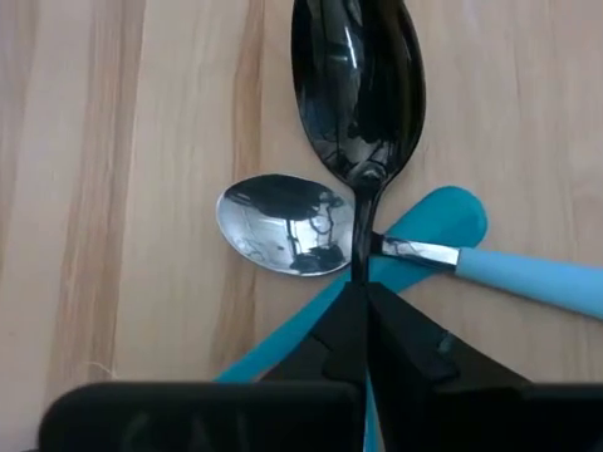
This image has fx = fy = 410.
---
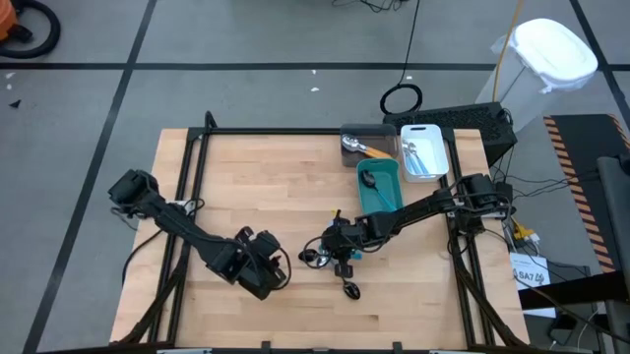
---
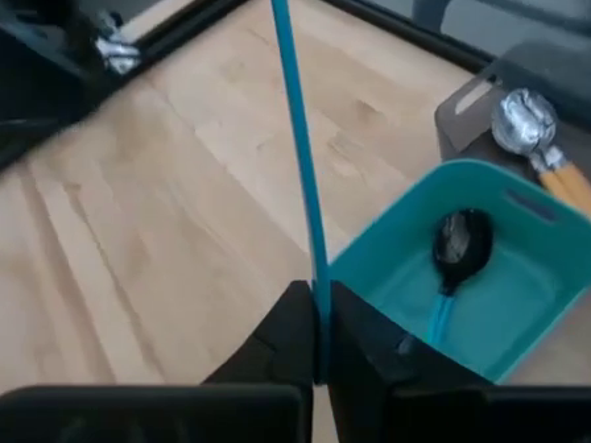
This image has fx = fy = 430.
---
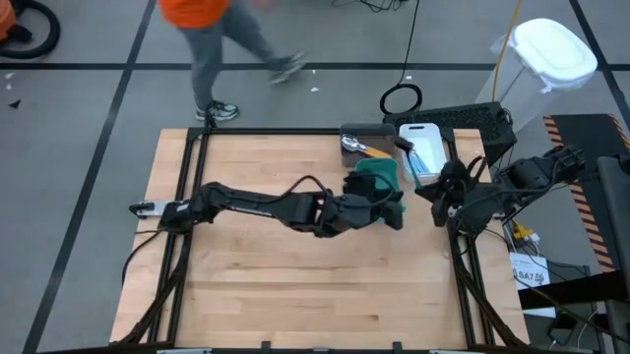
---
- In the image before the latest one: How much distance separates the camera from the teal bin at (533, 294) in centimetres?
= 37.3
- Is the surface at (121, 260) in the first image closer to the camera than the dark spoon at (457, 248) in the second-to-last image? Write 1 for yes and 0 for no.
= 1
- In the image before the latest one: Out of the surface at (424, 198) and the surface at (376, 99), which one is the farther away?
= surface at (376, 99)
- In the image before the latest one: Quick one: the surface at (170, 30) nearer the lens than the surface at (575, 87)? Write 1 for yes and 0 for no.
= 0
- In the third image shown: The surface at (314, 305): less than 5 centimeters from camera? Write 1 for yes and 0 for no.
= 0
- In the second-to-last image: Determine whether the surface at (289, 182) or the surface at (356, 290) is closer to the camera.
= surface at (356, 290)
